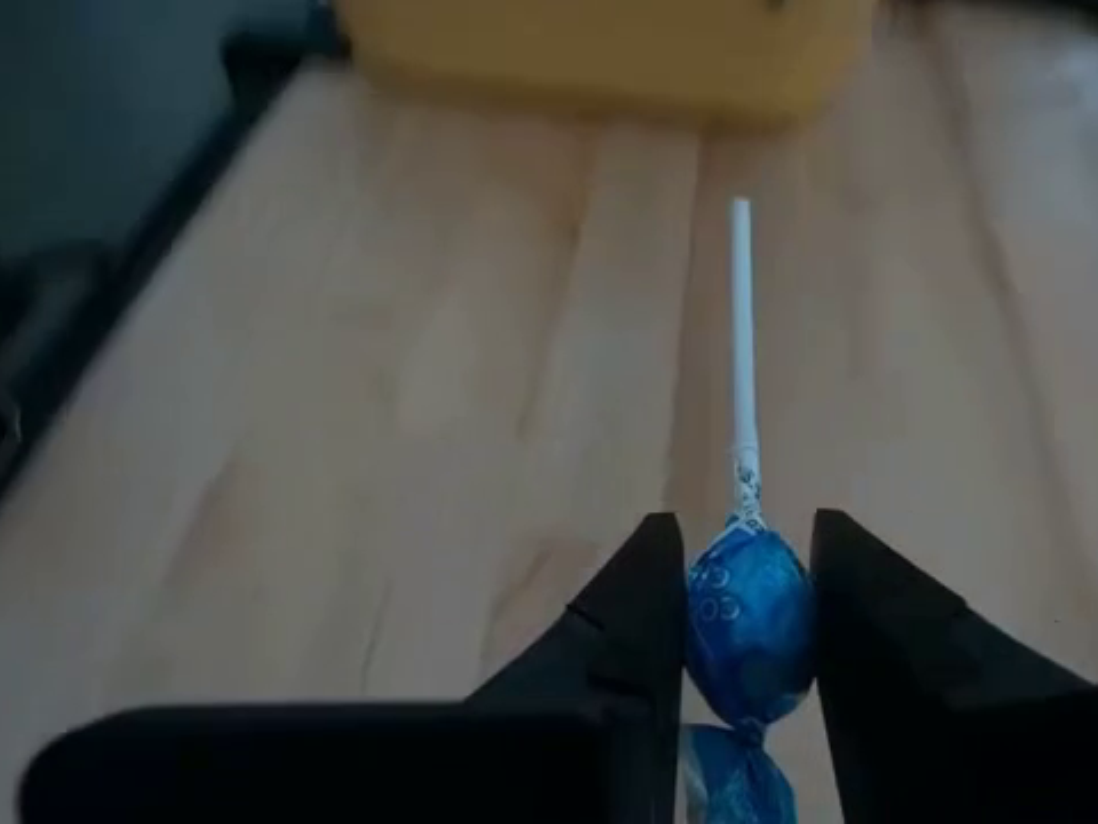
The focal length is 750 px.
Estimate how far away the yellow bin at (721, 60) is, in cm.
35.8
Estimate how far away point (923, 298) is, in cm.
30.6
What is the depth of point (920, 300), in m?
0.305
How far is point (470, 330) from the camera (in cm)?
27.2
